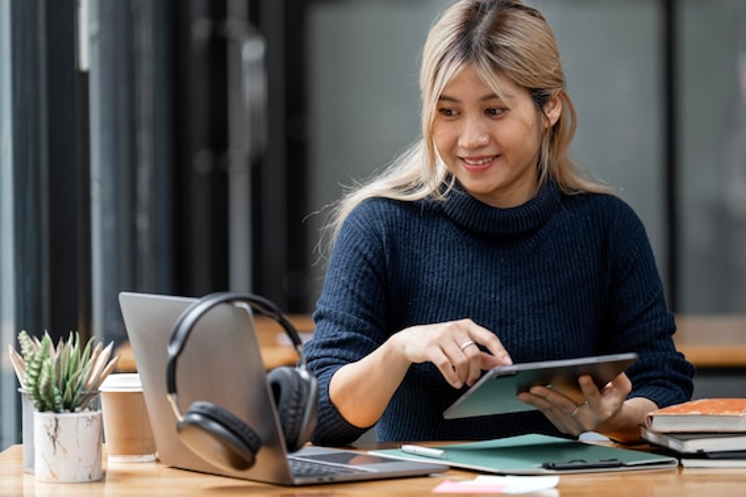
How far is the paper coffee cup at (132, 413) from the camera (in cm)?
305.7
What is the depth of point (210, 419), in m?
2.81
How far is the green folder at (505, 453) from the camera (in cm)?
300.2
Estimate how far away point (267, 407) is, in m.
2.87
